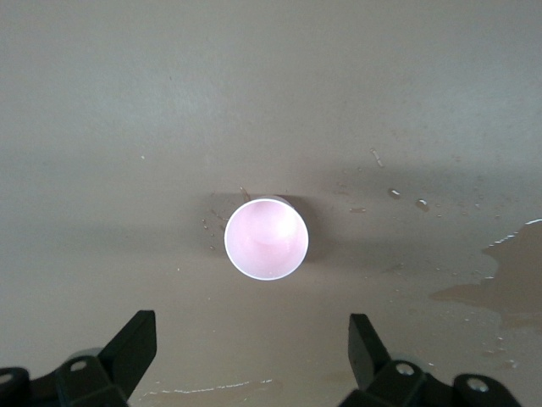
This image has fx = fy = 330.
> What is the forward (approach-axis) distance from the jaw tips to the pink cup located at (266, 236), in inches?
About 8.7in
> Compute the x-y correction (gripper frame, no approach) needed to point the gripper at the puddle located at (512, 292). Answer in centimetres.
29.6cm right / 6.0cm down
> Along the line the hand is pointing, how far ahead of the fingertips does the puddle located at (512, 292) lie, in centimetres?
About 22.0cm
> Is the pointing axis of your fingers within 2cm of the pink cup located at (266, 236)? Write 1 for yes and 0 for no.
1
